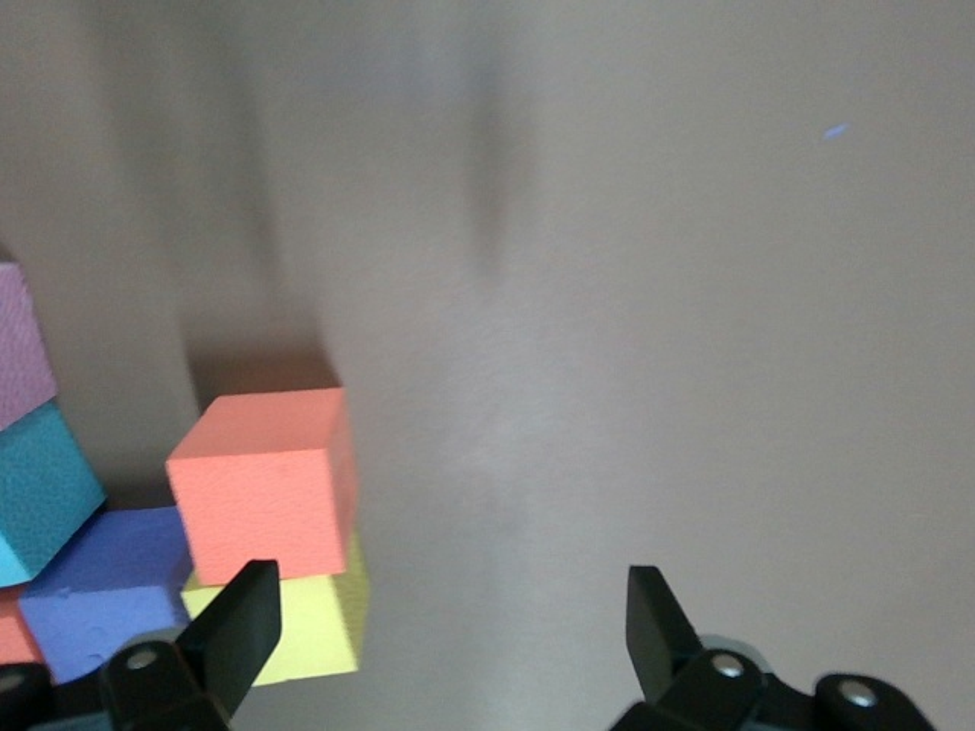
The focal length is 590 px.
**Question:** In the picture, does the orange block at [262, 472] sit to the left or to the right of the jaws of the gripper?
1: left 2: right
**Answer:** 1: left

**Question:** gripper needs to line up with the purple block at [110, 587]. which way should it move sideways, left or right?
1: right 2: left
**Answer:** 2: left

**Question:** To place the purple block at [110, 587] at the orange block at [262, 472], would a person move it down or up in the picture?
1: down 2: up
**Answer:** 2: up

